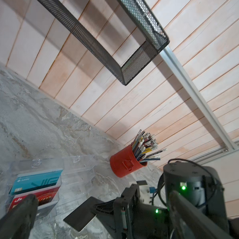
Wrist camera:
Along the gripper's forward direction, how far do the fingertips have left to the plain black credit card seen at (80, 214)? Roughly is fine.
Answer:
It's 4 inches.
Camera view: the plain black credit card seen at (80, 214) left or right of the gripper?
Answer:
Left for the plain black credit card seen at (80, 214).
